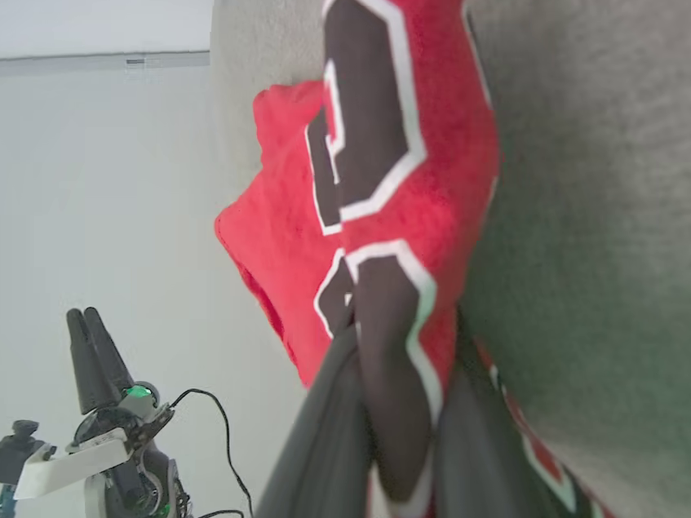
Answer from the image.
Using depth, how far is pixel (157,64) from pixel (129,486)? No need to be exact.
approx. 0.85 m

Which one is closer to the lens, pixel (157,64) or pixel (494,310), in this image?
pixel (494,310)

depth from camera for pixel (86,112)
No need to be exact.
approx. 0.85 m

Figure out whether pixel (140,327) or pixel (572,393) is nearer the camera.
pixel (572,393)

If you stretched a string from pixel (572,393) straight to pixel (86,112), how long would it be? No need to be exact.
approx. 1.00 m

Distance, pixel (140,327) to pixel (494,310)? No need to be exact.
approx. 0.89 m

